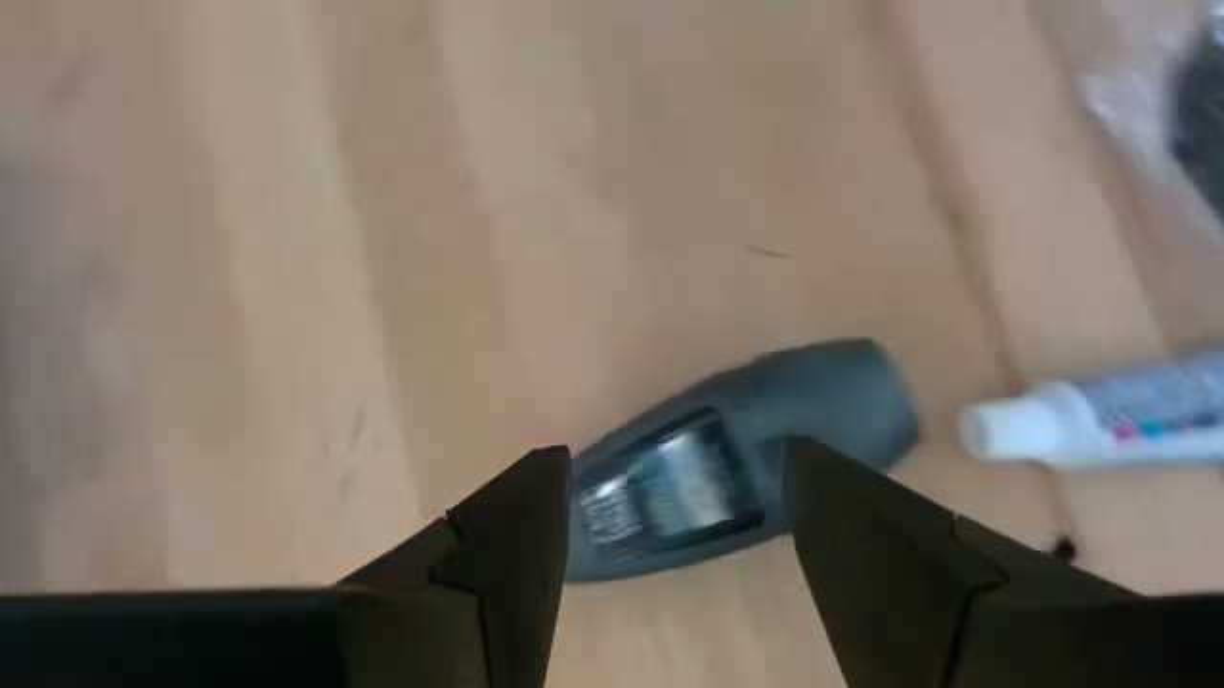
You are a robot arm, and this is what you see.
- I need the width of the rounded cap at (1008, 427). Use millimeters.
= 16
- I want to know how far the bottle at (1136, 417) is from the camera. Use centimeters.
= 16.3
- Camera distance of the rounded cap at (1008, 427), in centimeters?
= 16.7
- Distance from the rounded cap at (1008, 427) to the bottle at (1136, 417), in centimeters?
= 3.2
